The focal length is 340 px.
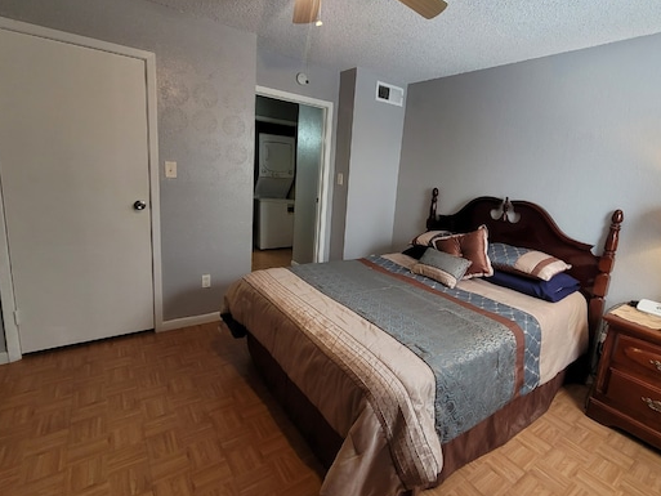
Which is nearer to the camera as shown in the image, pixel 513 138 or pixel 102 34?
pixel 102 34

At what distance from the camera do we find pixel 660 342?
5.28ft

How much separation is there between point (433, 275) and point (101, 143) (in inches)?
93.6

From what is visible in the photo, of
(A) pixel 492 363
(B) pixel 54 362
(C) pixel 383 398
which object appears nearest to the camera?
(C) pixel 383 398

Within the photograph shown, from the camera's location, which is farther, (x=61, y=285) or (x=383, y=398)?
(x=61, y=285)

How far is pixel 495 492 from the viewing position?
151cm

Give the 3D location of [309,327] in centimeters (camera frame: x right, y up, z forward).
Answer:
(-8, -37, 162)

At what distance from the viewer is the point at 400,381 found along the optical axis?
49.1 inches

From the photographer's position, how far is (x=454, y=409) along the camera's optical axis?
1.36 meters

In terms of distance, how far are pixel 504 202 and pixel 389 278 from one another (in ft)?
4.05

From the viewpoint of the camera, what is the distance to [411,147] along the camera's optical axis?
11.6 ft

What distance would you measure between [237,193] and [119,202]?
80cm

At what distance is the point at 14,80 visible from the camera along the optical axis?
81.1 inches

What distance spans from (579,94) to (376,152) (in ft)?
5.99

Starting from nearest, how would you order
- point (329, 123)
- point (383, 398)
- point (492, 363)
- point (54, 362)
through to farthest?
point (383, 398) < point (492, 363) < point (54, 362) < point (329, 123)

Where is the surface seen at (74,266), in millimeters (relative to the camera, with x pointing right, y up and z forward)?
(-1673, -108, 2441)

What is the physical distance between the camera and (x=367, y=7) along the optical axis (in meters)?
1.95

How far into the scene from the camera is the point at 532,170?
251cm

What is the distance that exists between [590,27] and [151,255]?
3.29m

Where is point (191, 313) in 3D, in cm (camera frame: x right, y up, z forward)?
(-111, -53, 294)

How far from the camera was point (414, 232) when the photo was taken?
364cm

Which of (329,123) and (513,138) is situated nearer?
(513,138)

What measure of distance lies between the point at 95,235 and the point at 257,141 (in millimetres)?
3222
